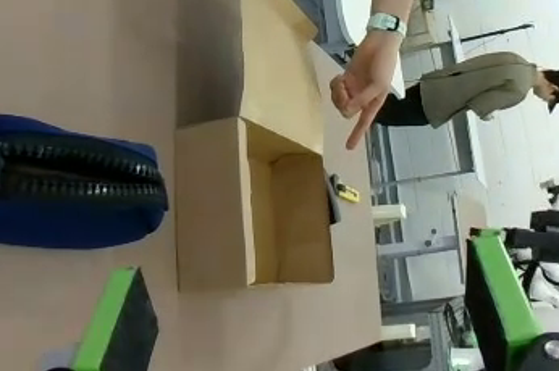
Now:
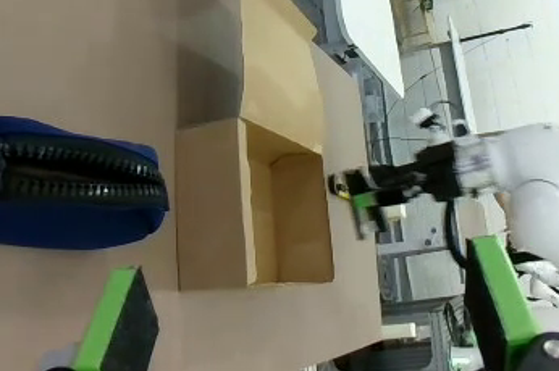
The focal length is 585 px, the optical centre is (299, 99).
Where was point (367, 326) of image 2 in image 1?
[367, 327]
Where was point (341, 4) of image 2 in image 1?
[341, 0]
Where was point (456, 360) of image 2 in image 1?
[456, 361]
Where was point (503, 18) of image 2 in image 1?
[504, 18]
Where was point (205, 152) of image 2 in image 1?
[205, 152]
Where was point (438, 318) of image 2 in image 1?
[438, 319]
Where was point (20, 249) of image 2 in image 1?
[18, 248]
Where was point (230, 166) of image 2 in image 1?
[229, 166]
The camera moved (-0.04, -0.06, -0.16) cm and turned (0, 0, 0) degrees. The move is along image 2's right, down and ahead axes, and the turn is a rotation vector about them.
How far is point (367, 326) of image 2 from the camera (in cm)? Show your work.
Same point in image 1: (367, 327)
Lens distortion: too large to triangulate
Estimated depth ≈ 111.1 cm
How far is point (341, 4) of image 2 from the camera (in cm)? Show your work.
Same point in image 1: (341, 0)
Lens distortion: small
With the camera's turn undone = (341, 0) rotated by (0, 0, 0) degrees = (341, 0)
Parallax in y = 0 - 4 = -4 px, too small to triangulate
Estimated depth ≈ 138.7 cm
